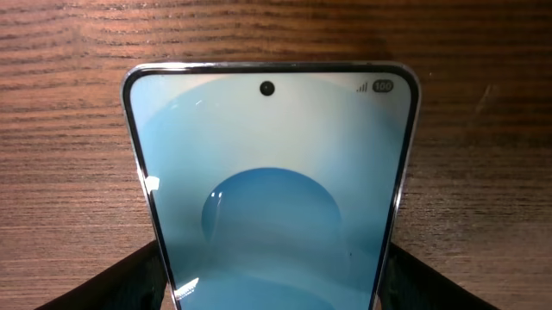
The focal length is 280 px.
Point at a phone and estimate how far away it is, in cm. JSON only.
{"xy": [271, 141], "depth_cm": 7.3}
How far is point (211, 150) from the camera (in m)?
0.075
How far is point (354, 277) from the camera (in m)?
0.091
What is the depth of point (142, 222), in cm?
9.2
